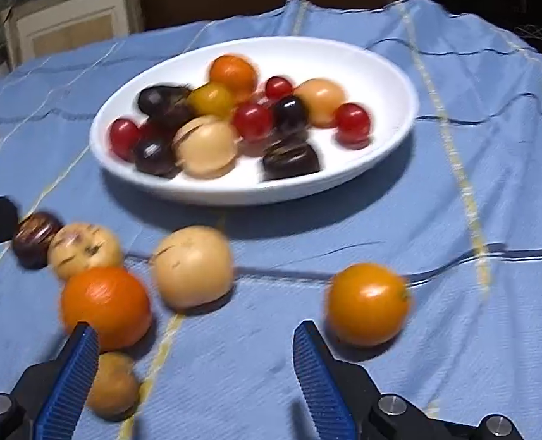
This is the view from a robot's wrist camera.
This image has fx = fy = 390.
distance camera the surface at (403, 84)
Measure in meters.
0.286
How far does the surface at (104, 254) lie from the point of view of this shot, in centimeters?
19.0
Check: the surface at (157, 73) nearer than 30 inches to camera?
Yes
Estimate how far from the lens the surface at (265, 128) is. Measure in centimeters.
26.2
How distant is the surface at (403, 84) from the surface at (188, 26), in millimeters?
416
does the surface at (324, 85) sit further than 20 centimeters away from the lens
Yes
